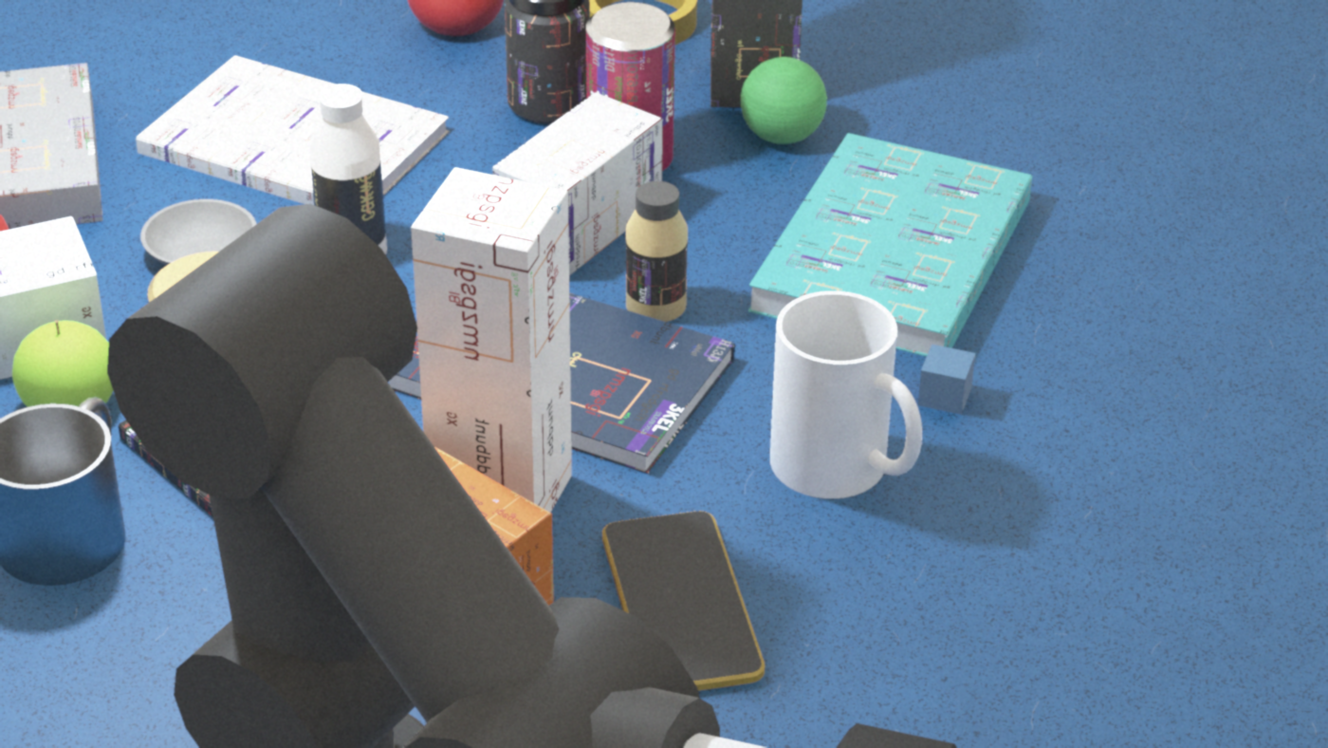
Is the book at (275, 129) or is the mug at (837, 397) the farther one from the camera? The book is further away.
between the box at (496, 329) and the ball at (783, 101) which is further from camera The ball is farther.
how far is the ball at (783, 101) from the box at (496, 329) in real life About 1.6 feet apart.
